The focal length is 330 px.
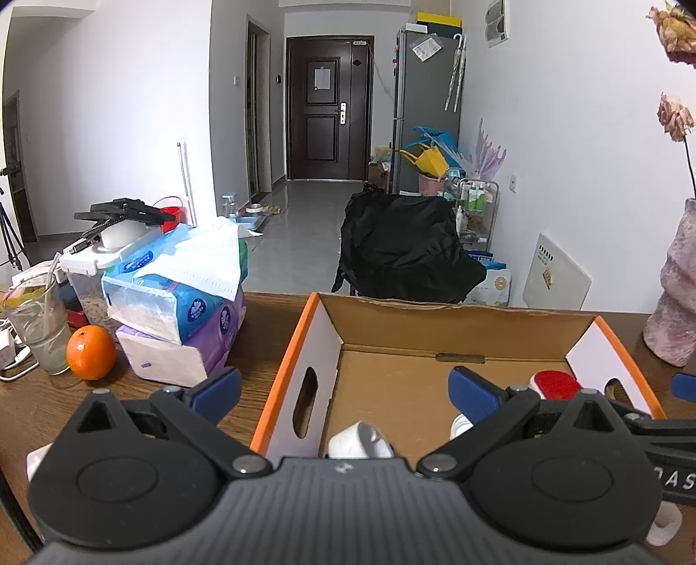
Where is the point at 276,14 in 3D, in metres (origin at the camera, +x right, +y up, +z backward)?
(-0.887, 3.478, -2.945)

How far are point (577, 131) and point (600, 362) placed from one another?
1.090 meters

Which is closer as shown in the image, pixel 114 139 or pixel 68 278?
pixel 68 278

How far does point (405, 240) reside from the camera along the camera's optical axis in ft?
4.491

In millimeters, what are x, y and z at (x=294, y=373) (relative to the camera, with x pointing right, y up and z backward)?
(-39, -63, -239)

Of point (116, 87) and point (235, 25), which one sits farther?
point (235, 25)

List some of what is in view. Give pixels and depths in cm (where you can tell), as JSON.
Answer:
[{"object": "glass", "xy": [36, 321]}, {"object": "orange-rimmed cardboard box", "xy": [287, 360], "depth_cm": 23.8}, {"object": "grey tape roll", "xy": [362, 441], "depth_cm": 19.8}]

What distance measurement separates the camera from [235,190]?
9.301ft

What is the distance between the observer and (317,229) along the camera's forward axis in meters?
2.784

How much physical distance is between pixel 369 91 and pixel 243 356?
441.9cm

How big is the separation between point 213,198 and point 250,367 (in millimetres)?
2447

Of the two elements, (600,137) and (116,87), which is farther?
(116,87)

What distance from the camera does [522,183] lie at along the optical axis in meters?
1.404

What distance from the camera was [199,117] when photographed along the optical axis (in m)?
2.075

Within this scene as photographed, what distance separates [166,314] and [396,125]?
2783 millimetres

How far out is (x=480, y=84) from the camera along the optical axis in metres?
1.846

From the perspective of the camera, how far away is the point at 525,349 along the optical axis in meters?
0.330

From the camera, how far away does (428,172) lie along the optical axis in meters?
2.335
